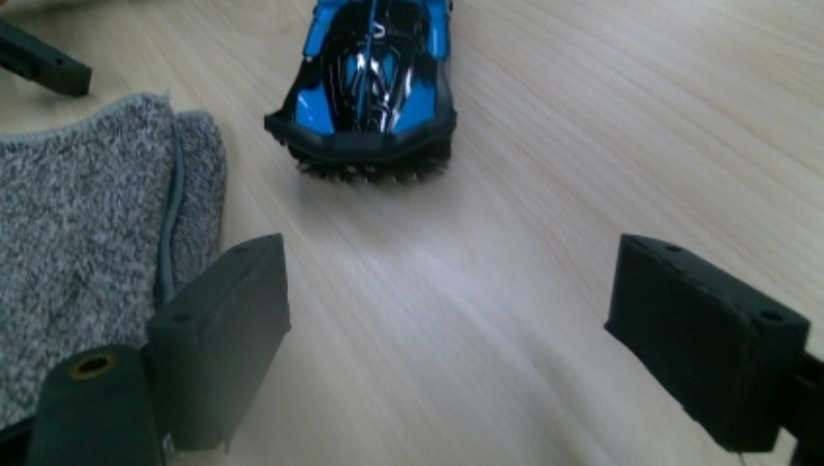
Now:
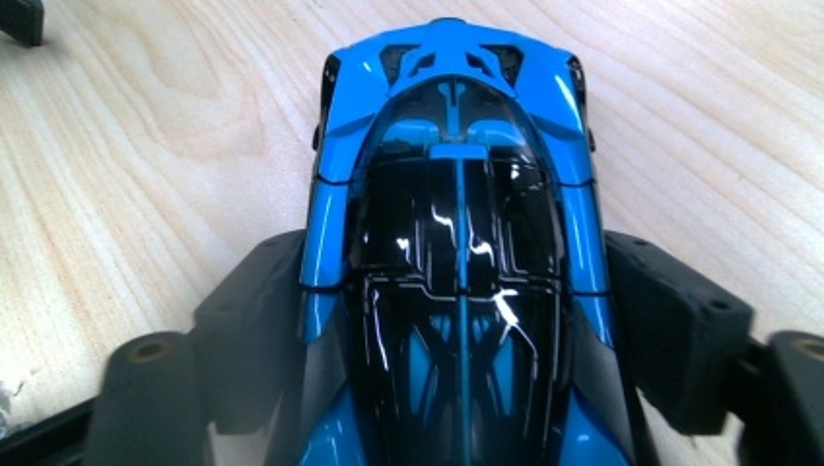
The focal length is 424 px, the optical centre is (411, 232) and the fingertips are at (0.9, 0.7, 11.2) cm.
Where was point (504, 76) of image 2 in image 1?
out of view
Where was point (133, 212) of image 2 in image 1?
[219, 57]
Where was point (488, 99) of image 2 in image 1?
out of view
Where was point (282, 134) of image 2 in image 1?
[301, 25]
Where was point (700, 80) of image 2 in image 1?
out of view
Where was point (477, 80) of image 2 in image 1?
out of view
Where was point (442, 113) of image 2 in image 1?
out of view
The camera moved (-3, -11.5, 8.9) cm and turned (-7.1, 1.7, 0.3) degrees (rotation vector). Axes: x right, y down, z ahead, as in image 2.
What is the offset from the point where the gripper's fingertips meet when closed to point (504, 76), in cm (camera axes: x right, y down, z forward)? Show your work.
Same point in image 1: out of view, so can't triangulate
Depth by eye ≈ 8.5 cm
Right of the camera = (x − centre x) × depth / focal length = (504 − 411) × 8.5 / 424 = 1.9 cm
Down from the camera = (y − centre y) × depth / focal length = (76 − 232) × 8.5 / 424 = -3.1 cm
From the fingertips = (right, down, depth) − fingertips = (1.9, -3.1, 8.5) − (0.9, 0.7, 11.2) = (1.0, -3.8, -2.7) cm
Is that point where the fingertips would close? no
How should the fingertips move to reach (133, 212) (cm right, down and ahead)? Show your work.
Same point in image 1: (219, 57)
Lens distortion: small
Corrected for the turn = (219, 57) rotated by (7.1, -1.7, -0.3) degrees = (190, -10)
Disparity in y = -10 − 212 = -222 px
Pixels from centre = -10 − 232 = -242 px
Depth = (focal length × move down − pixels from centre × move ahead) / disparity = (424 × (-11.5) − (-242) × 8.9) / (-222) = (-4876 − (-2153.8)) / (-222) = -2722.2 / (-222) = 12.3 cm
Right of the camera = (x − centre x) × depth / focal length = (133 − 411) × 12.3 / 424 = -8.1 cm
Down from the camera = (y − centre y) × depth / focal length = (212 − 232) × 12.3 / 424 = -0.6 cm
From the fingertips = (right, down, depth) − fingertips = (-8.1, -0.6, 12.3) − (0.9, 0.7, 11.2) = (-9.0, -1.3, 1.1) cm
Is that point where the fingertips would close? no
